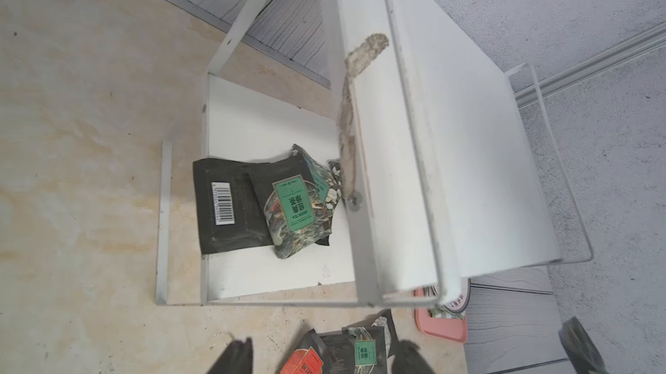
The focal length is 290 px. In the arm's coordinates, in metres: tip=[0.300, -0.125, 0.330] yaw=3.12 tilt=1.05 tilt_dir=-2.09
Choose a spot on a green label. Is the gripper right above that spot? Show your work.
Green label: pixel (291, 190)
Where the gripper would land: (312, 348)
Offset right in the image ≈ 0.088 m, ignoring height (the point only appears left of the landing spot because of the viewpoint)
Offset up in the image ≈ 0.118 m
Image right, in the arm's axes = (cos(yaw), sin(yaw)) = (cos(3.12), sin(3.12)) = (-1.000, 0.022)
Image up, in the arm's axes = (-sin(yaw), cos(yaw)) = (-0.022, -1.000)
Move = offset right × image right + offset up × image up = 0.088 × (-1.000, 0.022) + 0.118 × (-0.022, -1.000) = (-0.091, -0.116) m
Goal = tip + move = (0.300, -0.125) + (-0.091, -0.116) = (0.209, -0.241) m
Distance to move = √((-0.091)² + (-0.116)²) = 0.147 m
Lined up (within 0.02 m)? 0.147 ≥ 0.02, so no
